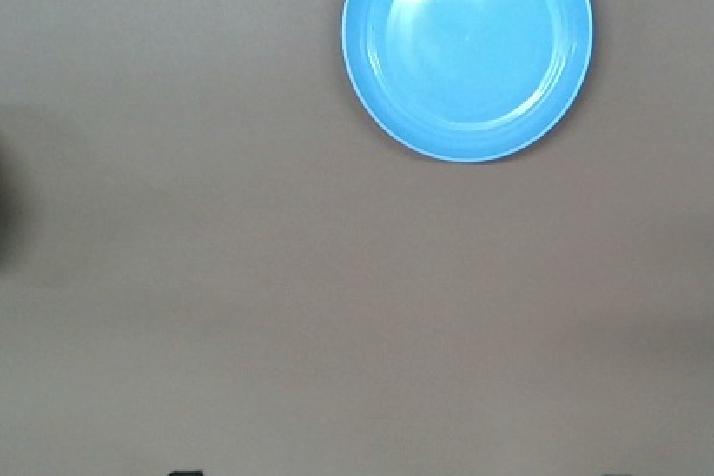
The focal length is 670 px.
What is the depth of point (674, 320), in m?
0.61
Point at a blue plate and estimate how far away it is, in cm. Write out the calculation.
Position in the image: (468, 18)
Edges: (343, 31), (591, 31)
Apparent size = 591 - 343 = 248 px
Actual size ≈ 19.9 cm
Distance = focal length * actual size / apparent size = 670 * 19.9 / 248 = 53.8 cm
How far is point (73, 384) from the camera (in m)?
0.69
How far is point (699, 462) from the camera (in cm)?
64.7
